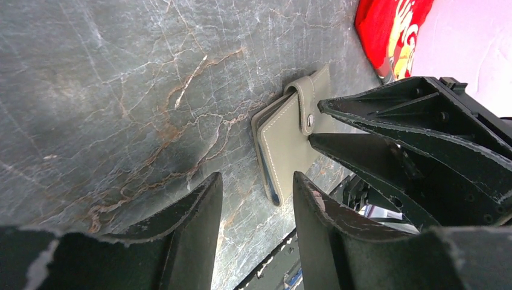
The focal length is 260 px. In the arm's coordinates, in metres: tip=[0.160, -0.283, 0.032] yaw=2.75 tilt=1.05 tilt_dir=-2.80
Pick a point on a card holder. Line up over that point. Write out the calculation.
Card holder: pixel (283, 125)
Going straight down, the gripper lands at: (223, 169)
Error right in the image ≈ 0.044 m
Error up in the image ≈ 0.022 m
Image right, in the arm's axes = (cos(yaw), sin(yaw)) = (cos(2.75), sin(2.75)) = (-0.924, 0.382)
Image up, in the arm's axes = (-sin(yaw), cos(yaw)) = (-0.382, -0.924)
Move = error right · image right + error up · image up = 0.044 · (-0.924, 0.382) + 0.022 · (-0.382, -0.924) = (-0.049, -0.004) m
Target = tip + move = (0.160, -0.283) + (-0.049, -0.004) = (0.111, -0.287) m
Length of the move = √((-0.049)² + (-0.004)²) = 0.049 m
Lined up before moving (within 0.02 m)? 0.049 ≥ 0.02, so no
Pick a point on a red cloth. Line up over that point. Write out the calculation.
Red cloth: pixel (379, 19)
Going straight down, the gripper lands at: (223, 169)
Error right in the image ≈ 0.250 m
Error up in the image ≈ 0.122 m
Image right, in the arm's axes = (cos(yaw), sin(yaw)) = (cos(2.75), sin(2.75)) = (-0.924, 0.382)
Image up, in the arm's axes = (-sin(yaw), cos(yaw)) = (-0.382, -0.924)
Move = error right · image right + error up · image up = 0.250 · (-0.924, 0.382) + 0.122 · (-0.382, -0.924) = (-0.278, -0.017) m
Target = tip + move = (0.160, -0.283) + (-0.278, -0.017) = (-0.118, -0.300) m
Length of the move = √((-0.278)² + (-0.017)²) = 0.279 m
Lined up before moving (within 0.02 m)? 0.279 ≥ 0.02, so no
